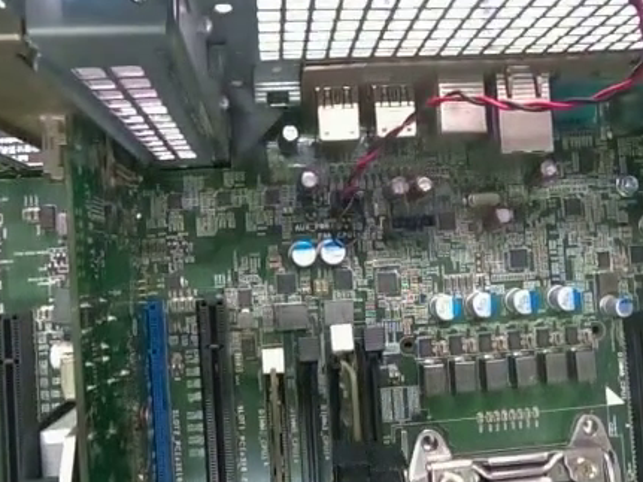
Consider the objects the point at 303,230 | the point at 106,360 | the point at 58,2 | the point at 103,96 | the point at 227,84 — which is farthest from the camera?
the point at 303,230

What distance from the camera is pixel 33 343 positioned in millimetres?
186

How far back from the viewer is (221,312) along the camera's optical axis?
186 mm

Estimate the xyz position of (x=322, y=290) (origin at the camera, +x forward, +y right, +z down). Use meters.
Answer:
(0.194, 0.001, 0.016)

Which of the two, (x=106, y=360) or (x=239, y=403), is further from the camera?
(x=239, y=403)

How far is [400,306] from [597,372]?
7.2cm

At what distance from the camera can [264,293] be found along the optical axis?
0.193 meters

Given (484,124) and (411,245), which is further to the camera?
(411,245)

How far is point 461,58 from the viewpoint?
16.6cm

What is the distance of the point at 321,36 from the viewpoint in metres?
0.144

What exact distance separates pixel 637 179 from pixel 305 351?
132 millimetres

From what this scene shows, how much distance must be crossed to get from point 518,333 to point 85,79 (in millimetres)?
156

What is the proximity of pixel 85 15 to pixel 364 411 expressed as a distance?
0.479 feet

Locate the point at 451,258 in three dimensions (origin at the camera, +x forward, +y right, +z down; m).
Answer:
(0.199, 0.044, 0.006)

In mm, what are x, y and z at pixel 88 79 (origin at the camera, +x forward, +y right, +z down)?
(104, -41, -28)

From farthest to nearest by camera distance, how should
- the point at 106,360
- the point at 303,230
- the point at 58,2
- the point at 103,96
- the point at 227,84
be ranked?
the point at 303,230 → the point at 227,84 → the point at 106,360 → the point at 103,96 → the point at 58,2

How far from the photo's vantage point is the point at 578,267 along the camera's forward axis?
0.664ft

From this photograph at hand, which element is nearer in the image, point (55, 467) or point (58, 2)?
point (58, 2)

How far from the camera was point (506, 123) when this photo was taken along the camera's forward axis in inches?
6.80

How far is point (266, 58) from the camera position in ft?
0.517

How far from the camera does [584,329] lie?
0.660 feet

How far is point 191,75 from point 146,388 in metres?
0.099

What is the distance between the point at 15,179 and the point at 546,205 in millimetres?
177
